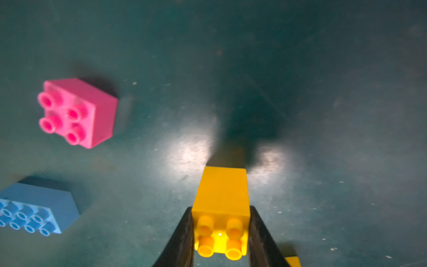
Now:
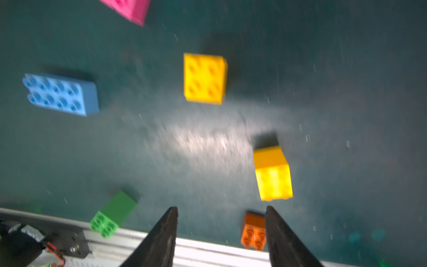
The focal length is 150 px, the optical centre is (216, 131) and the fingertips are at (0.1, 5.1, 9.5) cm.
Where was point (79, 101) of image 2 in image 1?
[51, 222]
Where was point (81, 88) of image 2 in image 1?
[51, 210]
